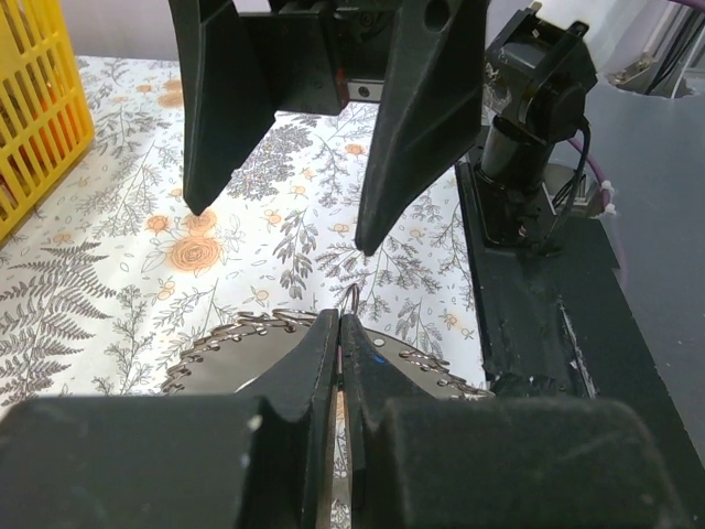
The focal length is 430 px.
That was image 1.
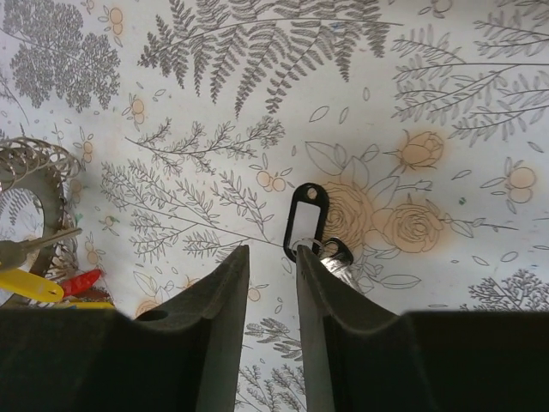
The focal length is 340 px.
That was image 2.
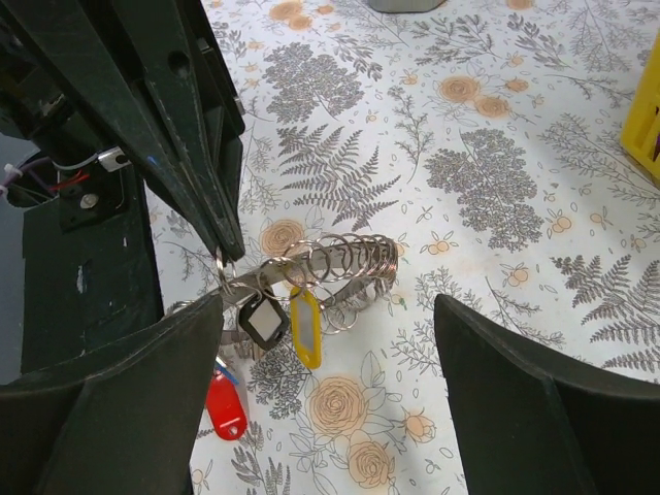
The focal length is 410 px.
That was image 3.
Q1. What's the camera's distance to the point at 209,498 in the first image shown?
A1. 0.03 m

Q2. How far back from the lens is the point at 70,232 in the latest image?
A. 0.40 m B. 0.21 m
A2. A.

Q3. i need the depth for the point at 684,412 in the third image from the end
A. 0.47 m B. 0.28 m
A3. B.

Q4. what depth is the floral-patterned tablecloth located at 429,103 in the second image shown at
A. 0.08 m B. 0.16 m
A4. B.

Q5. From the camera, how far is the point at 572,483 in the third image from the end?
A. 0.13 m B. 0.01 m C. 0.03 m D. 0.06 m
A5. C.

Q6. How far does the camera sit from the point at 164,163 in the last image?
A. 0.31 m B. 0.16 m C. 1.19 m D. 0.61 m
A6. B.

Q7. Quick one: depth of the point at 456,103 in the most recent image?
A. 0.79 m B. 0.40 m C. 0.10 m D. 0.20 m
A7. B.

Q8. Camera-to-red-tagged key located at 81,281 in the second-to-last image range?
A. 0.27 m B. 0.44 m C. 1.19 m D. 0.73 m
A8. A.

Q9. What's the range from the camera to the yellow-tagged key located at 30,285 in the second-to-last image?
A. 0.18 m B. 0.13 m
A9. A.

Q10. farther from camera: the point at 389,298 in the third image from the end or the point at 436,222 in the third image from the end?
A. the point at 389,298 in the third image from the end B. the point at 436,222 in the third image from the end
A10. B.

